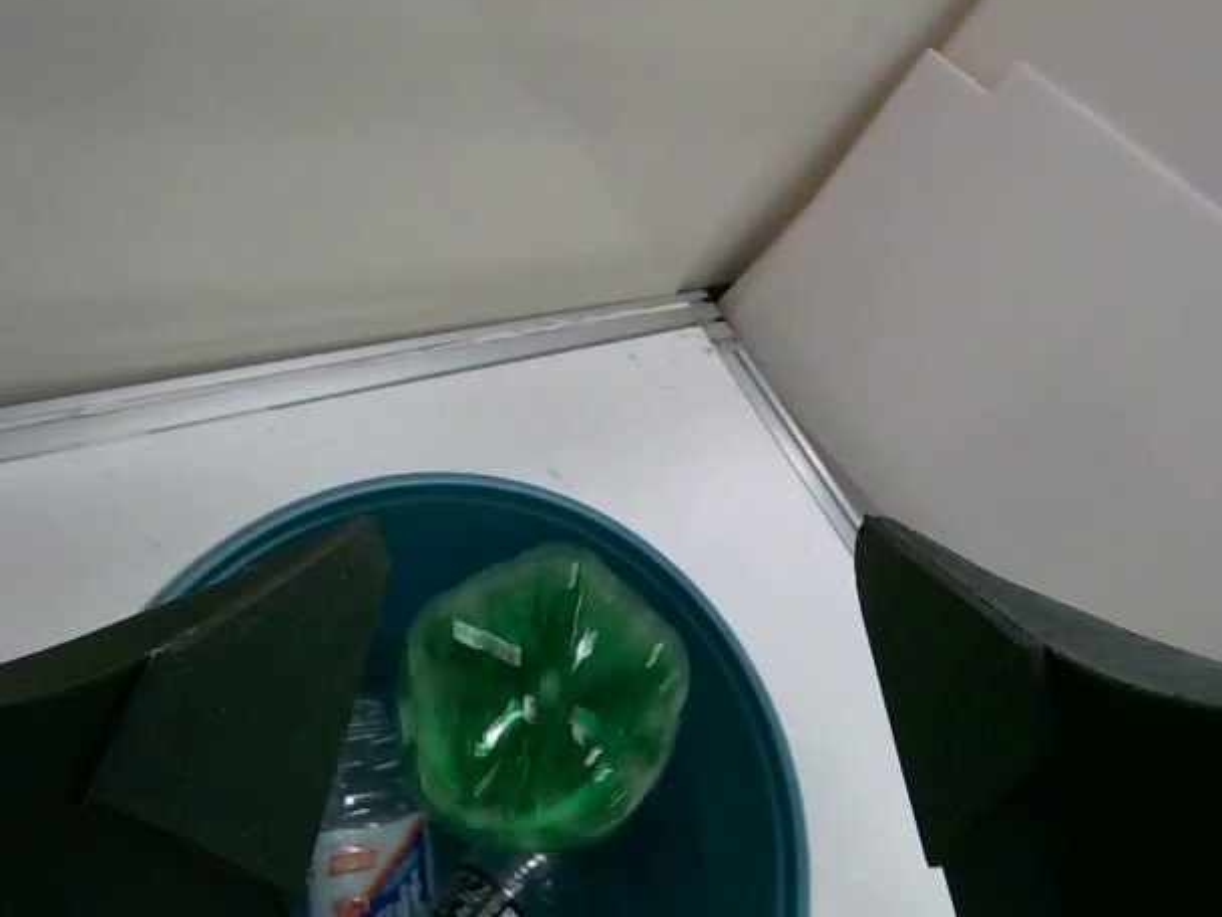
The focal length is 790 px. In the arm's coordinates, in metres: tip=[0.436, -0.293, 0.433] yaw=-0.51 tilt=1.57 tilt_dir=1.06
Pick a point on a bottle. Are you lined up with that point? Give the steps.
Bottle: pixel (372, 865)
Where the gripper would land if lowered vertically: (336, 861)
Offset right in the picture ≈ 0.017 m
Offset up in the picture ≈ -0.001 m
Picture right, in the arm's axes = (cos(yaw), sin(yaw)) = (cos(-0.51), sin(-0.51)) = (0.873, -0.488)
Picture up, in the arm's axes = (-sin(yaw), cos(yaw)) = (0.488, 0.873)
Move = offset right × picture right + offset up × picture up = 0.017 × (0.873, -0.488) + (-0.001) × (0.488, 0.873) = (0.014, -0.009) m
Goal = tip + move = (0.436, -0.293) + (0.014, -0.009) = (0.450, -0.302) m
Length of the move = √(0.014² + (-0.009)²) = 0.017 m
Lined up (within 0.02 m)? 0.017 < 0.02, so yes
